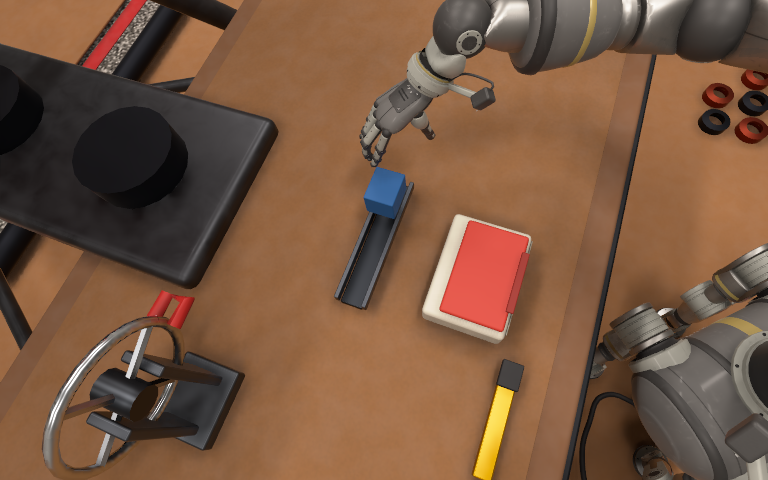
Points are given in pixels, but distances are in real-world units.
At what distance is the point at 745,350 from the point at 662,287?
65.1cm

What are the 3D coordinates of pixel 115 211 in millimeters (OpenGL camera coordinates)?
(-487, 52, -803)

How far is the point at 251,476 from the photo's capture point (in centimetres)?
65.8

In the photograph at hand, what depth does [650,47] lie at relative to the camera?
0.547 meters

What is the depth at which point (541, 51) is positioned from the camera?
0.517m

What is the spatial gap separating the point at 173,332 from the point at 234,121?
452mm

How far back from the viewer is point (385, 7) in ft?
3.228

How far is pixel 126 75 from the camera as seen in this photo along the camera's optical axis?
6.319 ft

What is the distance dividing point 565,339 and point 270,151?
2.067 feet

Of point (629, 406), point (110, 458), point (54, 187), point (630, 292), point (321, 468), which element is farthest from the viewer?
point (630, 292)

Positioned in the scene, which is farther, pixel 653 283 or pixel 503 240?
pixel 653 283

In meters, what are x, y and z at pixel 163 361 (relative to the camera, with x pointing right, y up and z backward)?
(-0.285, -0.157, -0.572)

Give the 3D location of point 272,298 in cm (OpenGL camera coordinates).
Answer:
(-19.1, -10.0, -75.7)

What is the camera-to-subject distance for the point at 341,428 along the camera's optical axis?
67.2 cm

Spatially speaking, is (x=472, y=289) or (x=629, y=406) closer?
(x=472, y=289)

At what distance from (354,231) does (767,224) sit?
1584 millimetres

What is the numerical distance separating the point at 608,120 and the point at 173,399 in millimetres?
895

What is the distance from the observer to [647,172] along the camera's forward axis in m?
1.654

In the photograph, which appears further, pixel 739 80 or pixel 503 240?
pixel 739 80

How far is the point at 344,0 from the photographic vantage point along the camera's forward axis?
1.002 m

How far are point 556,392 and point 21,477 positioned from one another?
833 millimetres

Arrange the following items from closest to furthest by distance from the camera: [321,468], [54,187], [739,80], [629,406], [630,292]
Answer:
1. [321,468]
2. [54,187]
3. [629,406]
4. [630,292]
5. [739,80]

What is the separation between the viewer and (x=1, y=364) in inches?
62.31
